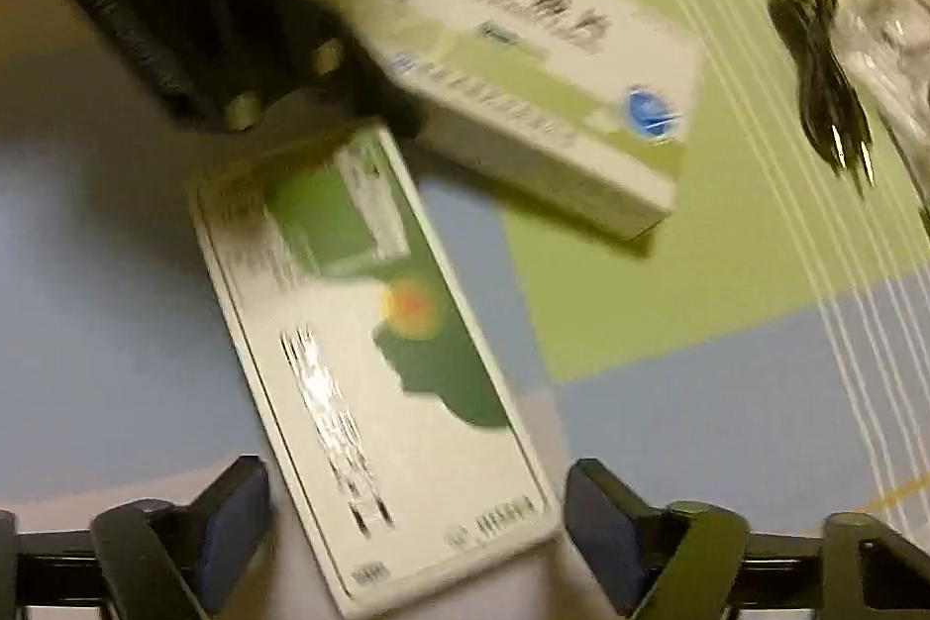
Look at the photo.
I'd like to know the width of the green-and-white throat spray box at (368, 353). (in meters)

0.054 meters

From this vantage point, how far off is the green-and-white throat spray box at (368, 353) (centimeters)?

17.0 centimeters

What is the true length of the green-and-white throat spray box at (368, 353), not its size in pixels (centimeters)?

11.2 centimeters

